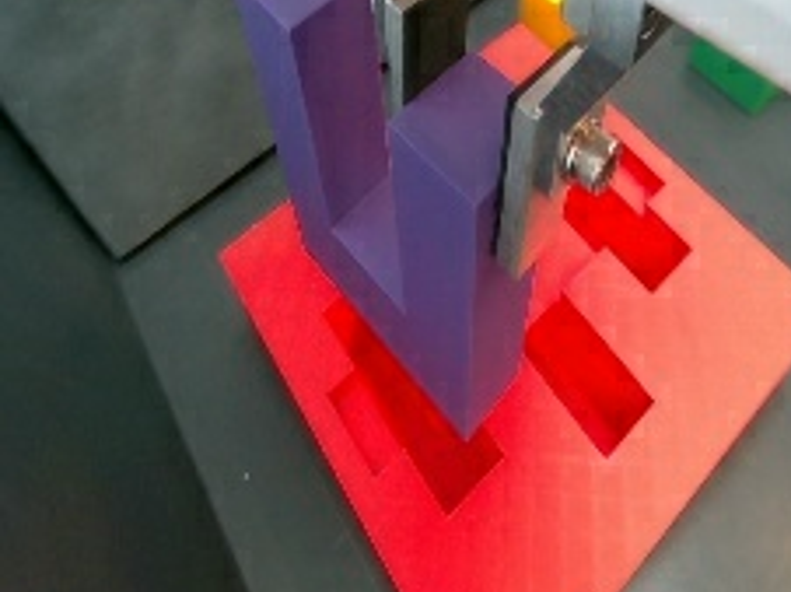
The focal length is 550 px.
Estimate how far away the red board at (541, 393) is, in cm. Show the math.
Actual size ≈ 23.8 cm
Opposite edges: (348, 499), (781, 263)
Size in pixels = √((781 − 348)² + (499 − 263)²) = 493 px
Distance = focal length × actual size / size in pixels = 550 × 23.8 / 493 = 26.6 cm
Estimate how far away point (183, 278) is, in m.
0.368
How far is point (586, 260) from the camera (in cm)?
30.2
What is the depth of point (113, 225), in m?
0.367
